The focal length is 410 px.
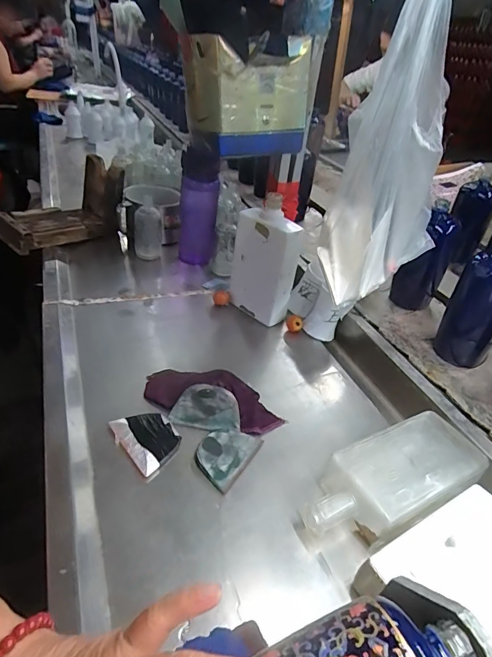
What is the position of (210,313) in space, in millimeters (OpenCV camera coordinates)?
(-64, -28, 724)

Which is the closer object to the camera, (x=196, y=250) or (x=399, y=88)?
(x=399, y=88)

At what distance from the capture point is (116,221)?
89.9cm

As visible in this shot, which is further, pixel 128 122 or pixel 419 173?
pixel 128 122

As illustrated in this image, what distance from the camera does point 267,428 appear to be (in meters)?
0.511

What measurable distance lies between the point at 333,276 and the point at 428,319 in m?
0.330

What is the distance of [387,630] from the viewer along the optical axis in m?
0.222

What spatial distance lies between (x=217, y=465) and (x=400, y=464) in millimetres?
197

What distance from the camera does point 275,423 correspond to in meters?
0.521

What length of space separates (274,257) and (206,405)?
0.266m

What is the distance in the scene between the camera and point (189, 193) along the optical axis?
2.510ft

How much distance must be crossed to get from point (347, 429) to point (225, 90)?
0.462 m

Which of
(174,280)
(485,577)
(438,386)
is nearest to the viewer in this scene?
(485,577)

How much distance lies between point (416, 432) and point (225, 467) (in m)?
0.227

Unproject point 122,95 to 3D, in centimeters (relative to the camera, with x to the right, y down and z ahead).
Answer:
(-70.0, -131.9, 230.9)

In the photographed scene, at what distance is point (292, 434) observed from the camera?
0.514m

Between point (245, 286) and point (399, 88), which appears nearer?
point (399, 88)

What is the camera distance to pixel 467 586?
34.4cm

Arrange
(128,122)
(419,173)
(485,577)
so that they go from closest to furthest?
(485,577)
(419,173)
(128,122)

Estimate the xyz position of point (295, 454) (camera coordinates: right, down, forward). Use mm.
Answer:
(59, 152, 489)

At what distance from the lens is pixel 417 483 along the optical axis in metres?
0.419

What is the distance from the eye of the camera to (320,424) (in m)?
0.536

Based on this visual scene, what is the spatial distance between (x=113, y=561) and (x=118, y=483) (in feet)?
0.256
